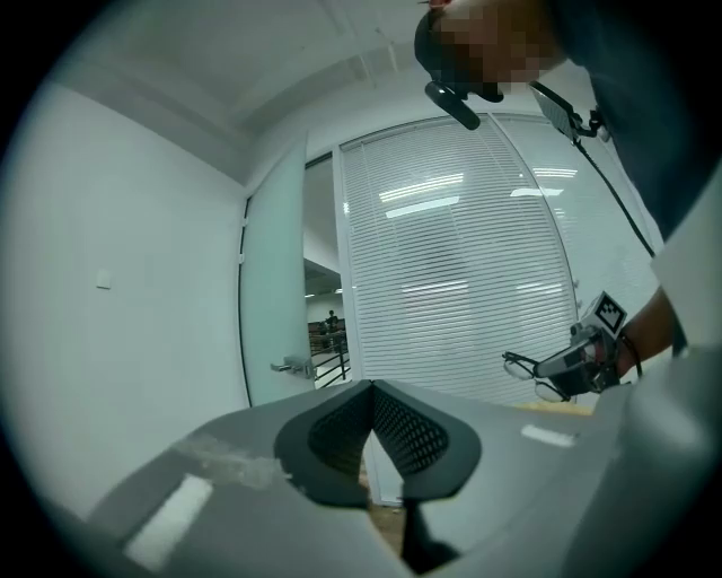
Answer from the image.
**What's the range from the camera to the spot at (310, 148)? A rough figure will do.**
1012 millimeters.

**Which one is more in the foreground, the spot at (465, 286) or the spot at (408, 155)?**
The spot at (465, 286).

**Check which of the spot at (492, 185) and the spot at (314, 277) is farther from the camera.**
The spot at (314, 277).

**Where along the depth axis is the spot at (379, 182), counting from the camera? A rough figure will do.**
871 millimeters.

**how far away is the spot at (209, 297) from the camera in this shot
A rough figure will do.**
927 millimeters.

